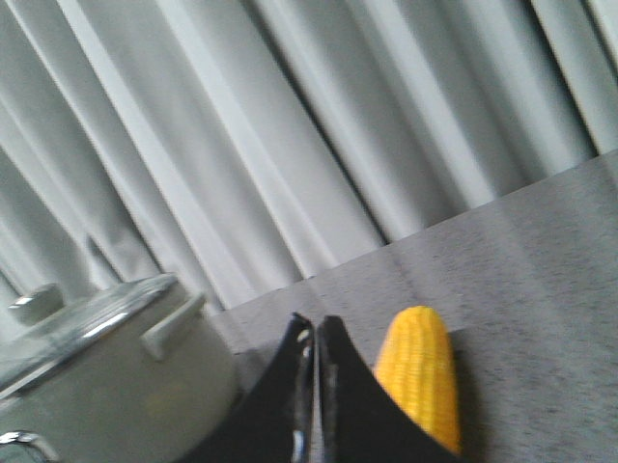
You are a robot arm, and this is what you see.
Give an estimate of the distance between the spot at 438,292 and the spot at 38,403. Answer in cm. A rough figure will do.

roughly 35cm

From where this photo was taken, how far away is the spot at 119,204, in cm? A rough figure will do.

91cm or so.

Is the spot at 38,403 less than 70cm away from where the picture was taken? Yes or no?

yes

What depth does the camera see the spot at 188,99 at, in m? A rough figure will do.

I'd say 0.78m.

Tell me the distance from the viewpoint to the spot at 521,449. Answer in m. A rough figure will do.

It's 0.24m away.

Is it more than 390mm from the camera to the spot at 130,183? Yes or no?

yes

